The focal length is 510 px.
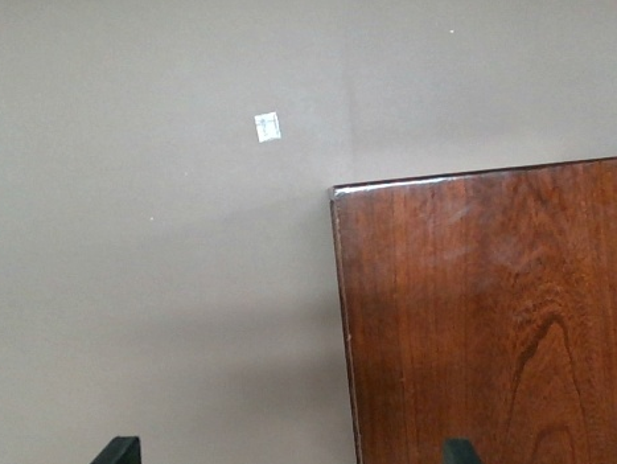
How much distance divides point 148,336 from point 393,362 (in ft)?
1.086

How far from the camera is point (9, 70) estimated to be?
0.577 m

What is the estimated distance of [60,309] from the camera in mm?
596

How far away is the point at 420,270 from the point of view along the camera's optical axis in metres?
0.377

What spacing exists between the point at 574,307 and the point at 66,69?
55.8 cm

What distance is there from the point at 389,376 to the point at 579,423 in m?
0.155

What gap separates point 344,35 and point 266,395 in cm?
42.1

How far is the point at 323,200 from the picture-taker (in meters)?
0.584

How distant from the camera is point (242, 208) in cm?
58.5

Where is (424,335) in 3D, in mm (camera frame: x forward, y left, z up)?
(380, -88, -78)

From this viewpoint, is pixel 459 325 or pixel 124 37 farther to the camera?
pixel 124 37

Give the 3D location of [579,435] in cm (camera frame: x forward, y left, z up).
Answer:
(38.4, -21.2, -15.9)

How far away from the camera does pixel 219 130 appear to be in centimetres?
57.9

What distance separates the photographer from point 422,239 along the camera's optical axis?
0.375 meters

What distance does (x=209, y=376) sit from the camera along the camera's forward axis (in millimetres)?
599

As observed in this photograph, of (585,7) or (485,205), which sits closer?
(485,205)

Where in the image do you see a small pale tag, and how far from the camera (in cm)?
(270, 130), 57.9 cm
